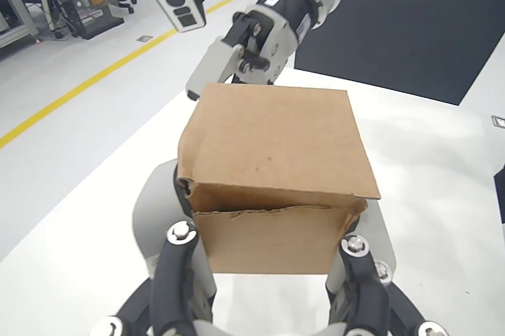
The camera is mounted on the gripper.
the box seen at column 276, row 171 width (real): 7.9 cm
